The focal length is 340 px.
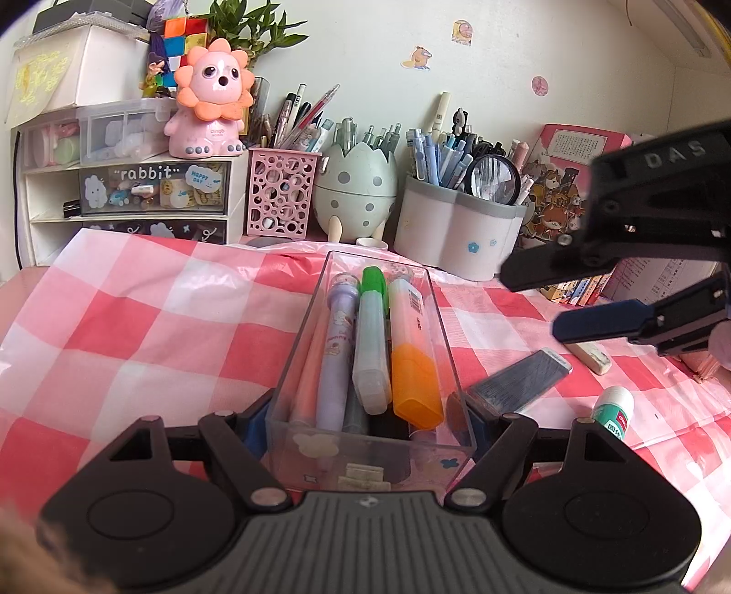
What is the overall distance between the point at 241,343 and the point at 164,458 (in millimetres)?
132

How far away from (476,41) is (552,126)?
0.160 metres

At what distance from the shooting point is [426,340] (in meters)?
0.175

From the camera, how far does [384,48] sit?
1.036ft

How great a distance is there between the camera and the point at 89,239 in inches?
7.45

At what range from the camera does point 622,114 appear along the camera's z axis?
1.256 feet

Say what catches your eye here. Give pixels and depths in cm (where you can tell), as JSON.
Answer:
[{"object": "clear plastic pen box", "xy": [450, 347]}, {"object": "green-capped marker", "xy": [371, 339], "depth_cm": 15.9}, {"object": "purple pen", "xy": [335, 356], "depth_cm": 15.7}, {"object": "orange highlighter", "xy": [414, 356], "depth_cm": 15.8}, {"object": "glue stick", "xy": [614, 409], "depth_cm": 16.0}]

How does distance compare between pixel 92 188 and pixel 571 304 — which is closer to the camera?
pixel 92 188

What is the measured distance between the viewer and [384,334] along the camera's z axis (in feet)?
0.565

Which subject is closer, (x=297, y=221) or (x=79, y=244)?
(x=79, y=244)

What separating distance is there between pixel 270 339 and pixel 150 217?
156 mm

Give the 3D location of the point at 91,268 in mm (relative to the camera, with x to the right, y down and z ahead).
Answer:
(-199, -35, 183)

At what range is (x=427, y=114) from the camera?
1.212 feet

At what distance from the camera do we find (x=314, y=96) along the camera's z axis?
13.23 inches

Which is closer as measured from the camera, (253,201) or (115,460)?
(115,460)

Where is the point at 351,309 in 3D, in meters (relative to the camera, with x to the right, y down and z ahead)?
(-0.010, -0.005, 0.191)

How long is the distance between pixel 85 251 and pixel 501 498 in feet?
0.922

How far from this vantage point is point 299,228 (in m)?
0.358
